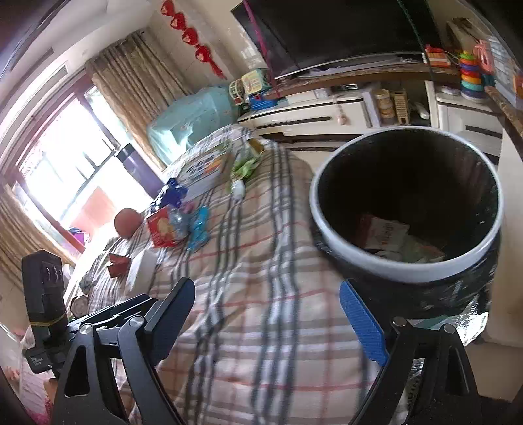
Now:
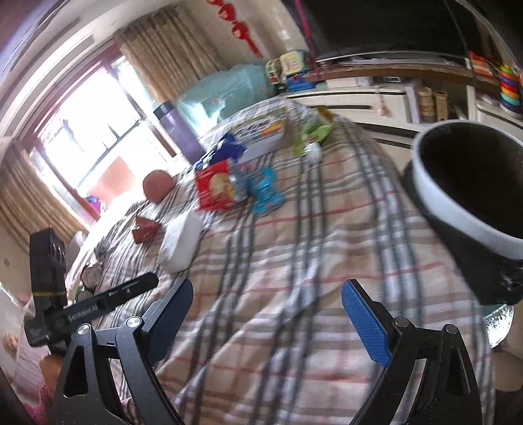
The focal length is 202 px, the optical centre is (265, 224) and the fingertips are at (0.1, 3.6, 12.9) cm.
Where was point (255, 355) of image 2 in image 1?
[185, 361]
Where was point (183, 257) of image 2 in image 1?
[142, 288]
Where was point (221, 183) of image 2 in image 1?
[166, 226]
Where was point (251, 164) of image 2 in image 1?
[195, 202]
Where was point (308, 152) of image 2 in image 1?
[233, 189]
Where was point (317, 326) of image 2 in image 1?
[221, 340]
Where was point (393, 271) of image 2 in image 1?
[278, 297]
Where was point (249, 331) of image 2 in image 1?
[180, 343]
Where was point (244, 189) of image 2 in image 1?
[185, 228]
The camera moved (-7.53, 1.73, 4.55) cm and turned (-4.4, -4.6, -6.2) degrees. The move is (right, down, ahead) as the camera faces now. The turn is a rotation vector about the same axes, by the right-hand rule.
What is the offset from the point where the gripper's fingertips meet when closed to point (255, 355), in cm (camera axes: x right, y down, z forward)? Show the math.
In image 1: (185, 361)
Lens distortion: too large to triangulate
Depth ≈ 13.1 cm
Right of the camera ≈ -0.8 cm
Down from the camera ≈ 10.1 cm
Offset = (right, down, depth) - fingertips = (-0.8, 10.1, 13.1) - (0.1, 3.6, 12.9) = (-0.9, 6.5, 0.2) cm
Between the fingers? no
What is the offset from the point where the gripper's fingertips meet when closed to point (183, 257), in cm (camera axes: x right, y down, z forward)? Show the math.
In image 1: (142, 288)
Lens distortion: too large to triangulate
Depth ≈ 22.7 cm
Right of the camera ≈ -9.9 cm
Down from the camera ≈ 4.0 cm
Offset = (right, down, depth) - fingertips = (-9.9, 4.0, 22.7) - (0.1, 3.6, 12.9) = (-10.0, 0.4, 9.8) cm
Between the fingers? no
